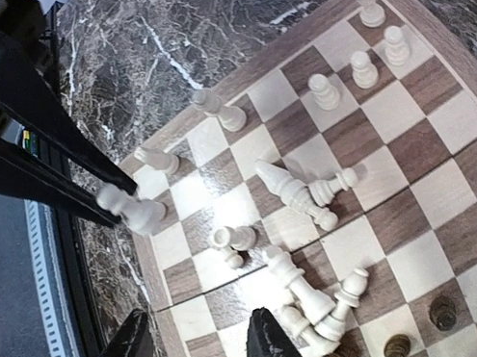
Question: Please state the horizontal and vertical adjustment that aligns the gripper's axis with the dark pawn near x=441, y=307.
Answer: 12.0 cm to the right, 3.2 cm down

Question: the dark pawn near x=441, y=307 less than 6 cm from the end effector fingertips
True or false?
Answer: False

